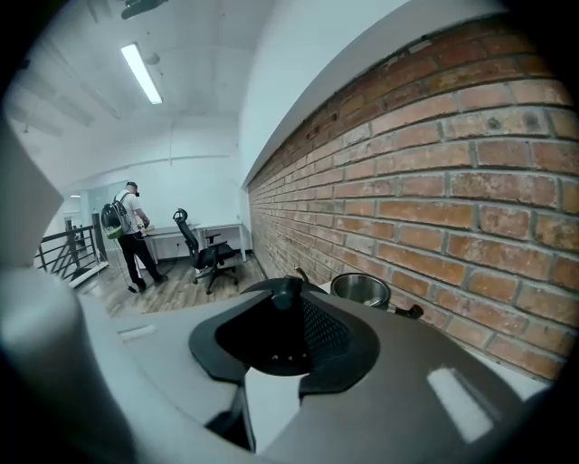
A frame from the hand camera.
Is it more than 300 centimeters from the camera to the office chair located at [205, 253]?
No
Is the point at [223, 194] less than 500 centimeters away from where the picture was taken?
Yes
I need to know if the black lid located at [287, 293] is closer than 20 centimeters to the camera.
Yes
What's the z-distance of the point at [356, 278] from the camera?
23.6 centimeters
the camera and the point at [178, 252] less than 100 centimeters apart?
No
